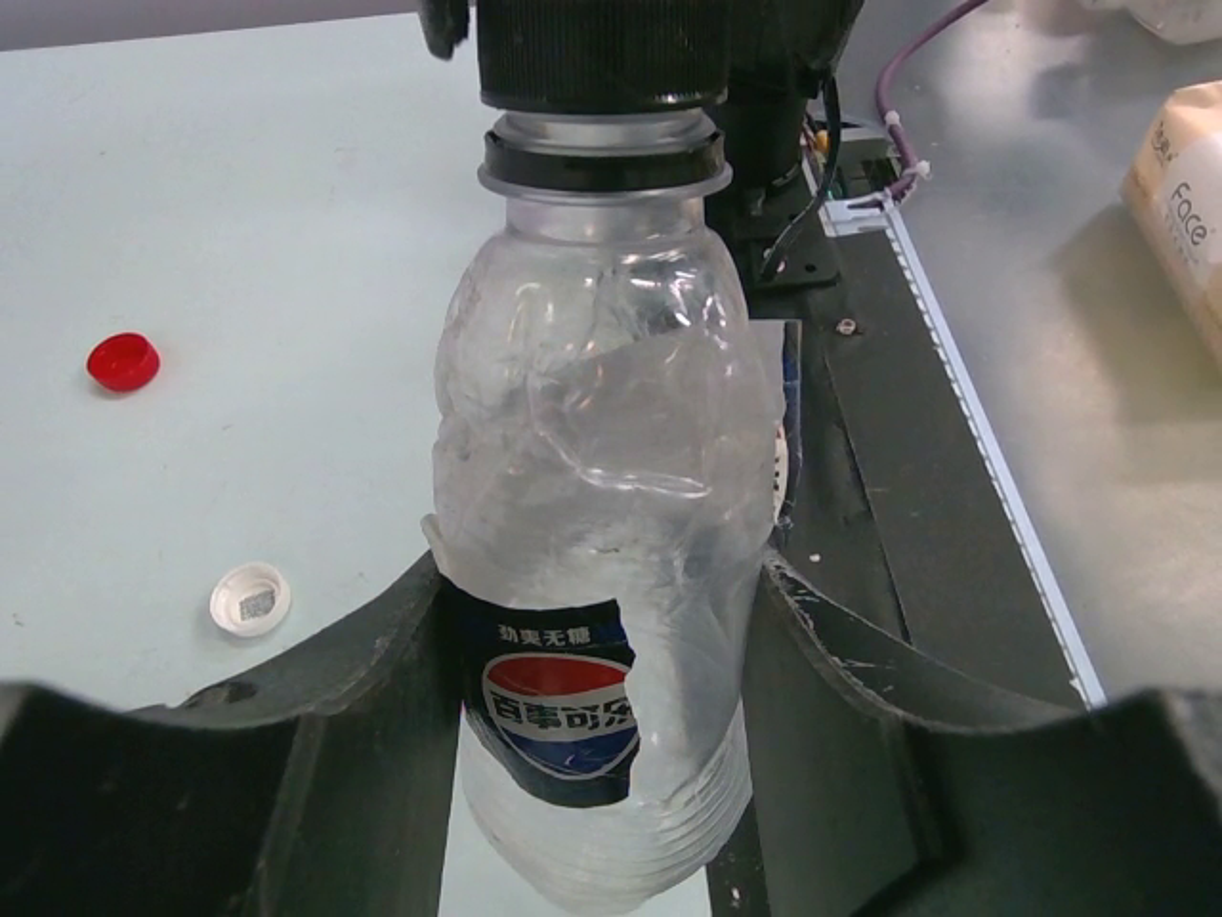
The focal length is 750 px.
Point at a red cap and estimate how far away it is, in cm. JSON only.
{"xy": [123, 360], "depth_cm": 38.5}
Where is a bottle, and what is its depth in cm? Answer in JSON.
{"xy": [594, 440], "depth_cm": 9.4}
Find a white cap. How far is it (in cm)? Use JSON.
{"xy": [251, 598], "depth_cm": 32.2}
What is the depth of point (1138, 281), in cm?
39.7
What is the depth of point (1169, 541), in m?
0.32
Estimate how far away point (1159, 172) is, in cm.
37.8
